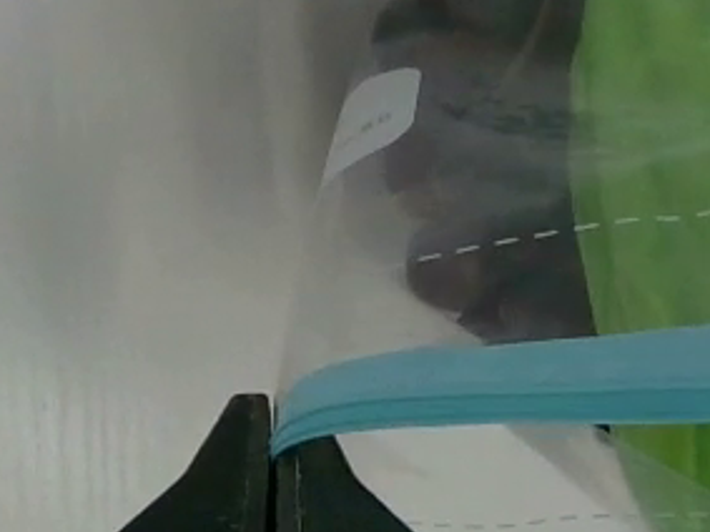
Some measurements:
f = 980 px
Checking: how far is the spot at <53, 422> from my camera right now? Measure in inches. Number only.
8.4
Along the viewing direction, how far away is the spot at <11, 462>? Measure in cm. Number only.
20.9
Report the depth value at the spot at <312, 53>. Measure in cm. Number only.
23.4
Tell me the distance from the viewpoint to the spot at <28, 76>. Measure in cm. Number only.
19.4
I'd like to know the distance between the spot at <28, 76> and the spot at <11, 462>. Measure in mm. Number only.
84
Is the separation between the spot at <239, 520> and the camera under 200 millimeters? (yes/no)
Yes.
